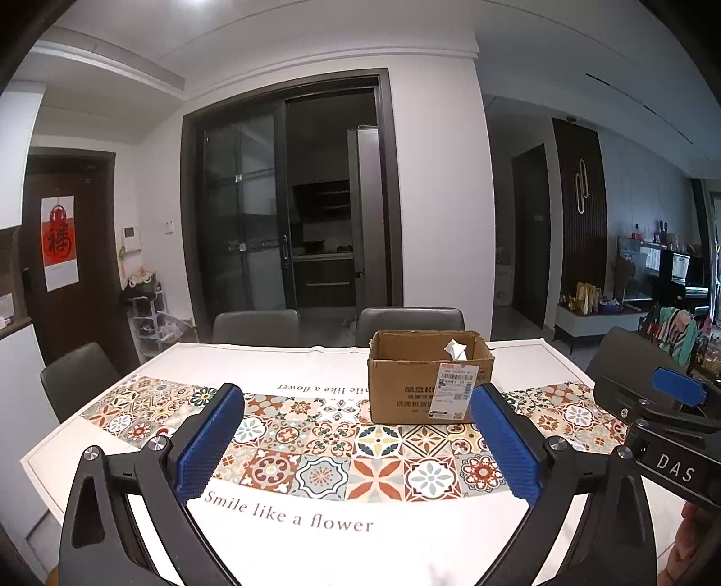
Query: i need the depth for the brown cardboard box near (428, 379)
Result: Roughly 0.48 m from the viewpoint.
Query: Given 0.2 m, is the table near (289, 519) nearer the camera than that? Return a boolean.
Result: false
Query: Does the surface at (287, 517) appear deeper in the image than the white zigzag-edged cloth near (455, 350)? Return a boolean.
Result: false
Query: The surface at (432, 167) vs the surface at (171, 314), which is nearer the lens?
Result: Looks like the surface at (432, 167).
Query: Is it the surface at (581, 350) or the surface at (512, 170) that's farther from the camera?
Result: The surface at (512, 170) sits farther back.
